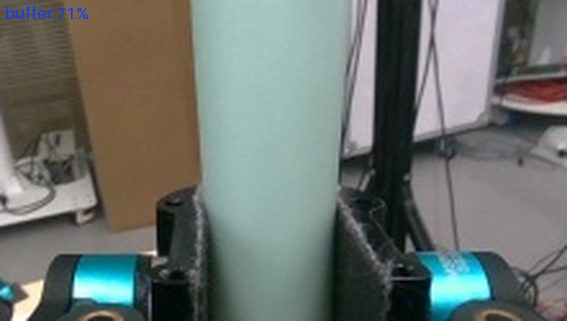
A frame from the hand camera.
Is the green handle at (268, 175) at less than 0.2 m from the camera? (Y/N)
Y
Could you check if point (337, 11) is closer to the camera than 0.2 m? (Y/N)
Y
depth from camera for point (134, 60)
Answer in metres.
roughly 1.85 m
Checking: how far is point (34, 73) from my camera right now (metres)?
roughly 2.38 m
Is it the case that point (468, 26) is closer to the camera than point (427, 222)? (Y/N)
N
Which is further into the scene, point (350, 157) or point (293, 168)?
point (350, 157)
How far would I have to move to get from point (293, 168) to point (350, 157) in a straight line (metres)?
roughly 2.23 m
